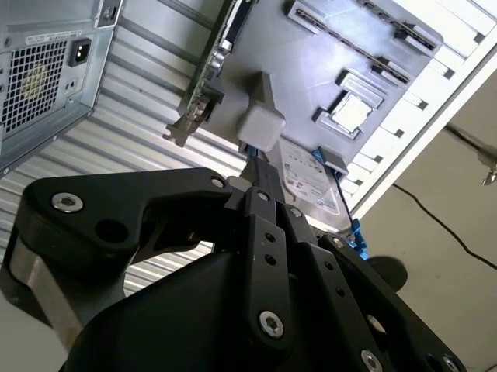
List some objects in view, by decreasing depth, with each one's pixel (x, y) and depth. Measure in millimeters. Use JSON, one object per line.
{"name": "blue cable", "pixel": [359, 245], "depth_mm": 263}
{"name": "gray metal power supply", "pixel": [53, 53], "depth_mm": 249}
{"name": "white plastic block", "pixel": [261, 126], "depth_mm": 218}

